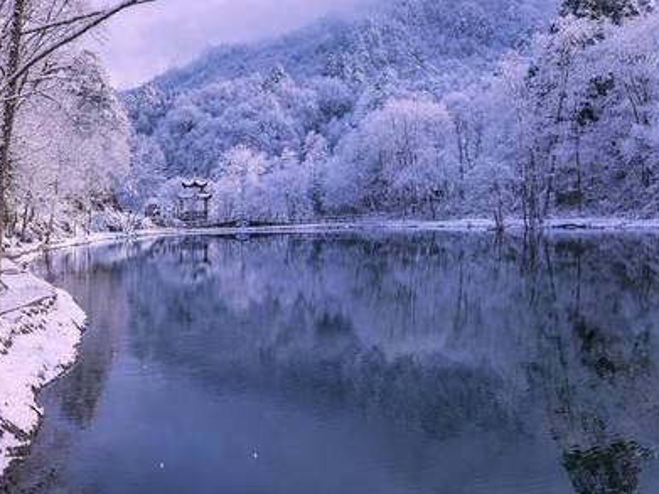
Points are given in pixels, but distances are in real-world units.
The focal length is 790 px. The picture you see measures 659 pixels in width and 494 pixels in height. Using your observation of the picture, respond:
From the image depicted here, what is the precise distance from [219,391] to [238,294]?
666 inches

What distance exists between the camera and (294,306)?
96.1 ft

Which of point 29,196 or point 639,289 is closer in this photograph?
point 639,289

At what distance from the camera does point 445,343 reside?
821 inches

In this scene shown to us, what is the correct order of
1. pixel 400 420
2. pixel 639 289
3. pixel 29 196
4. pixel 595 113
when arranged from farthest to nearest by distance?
1. pixel 595 113
2. pixel 29 196
3. pixel 639 289
4. pixel 400 420

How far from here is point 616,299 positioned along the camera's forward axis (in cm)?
2585

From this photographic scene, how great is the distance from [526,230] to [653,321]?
51.0 m

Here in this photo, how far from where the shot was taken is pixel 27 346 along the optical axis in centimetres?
1819

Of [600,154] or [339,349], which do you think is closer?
[339,349]

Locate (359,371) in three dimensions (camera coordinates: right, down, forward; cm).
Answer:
(78, 279, 1818)

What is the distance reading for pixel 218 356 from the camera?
798 inches

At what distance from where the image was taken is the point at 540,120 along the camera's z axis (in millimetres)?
73243

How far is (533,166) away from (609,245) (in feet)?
87.7

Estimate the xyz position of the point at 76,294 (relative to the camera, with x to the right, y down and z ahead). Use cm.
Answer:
(-972, 176, 3236)

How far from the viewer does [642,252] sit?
1670 inches

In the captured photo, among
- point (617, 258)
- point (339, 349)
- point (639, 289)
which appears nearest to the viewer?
point (339, 349)

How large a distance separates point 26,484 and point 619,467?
7882 mm

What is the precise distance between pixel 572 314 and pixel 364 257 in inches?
1081

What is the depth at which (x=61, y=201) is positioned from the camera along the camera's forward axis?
2861 inches

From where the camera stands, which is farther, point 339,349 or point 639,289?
point 639,289

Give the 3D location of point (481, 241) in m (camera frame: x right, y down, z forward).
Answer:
(11.92, -0.48, 60.26)

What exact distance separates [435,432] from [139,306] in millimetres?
18644

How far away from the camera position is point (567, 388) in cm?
1513
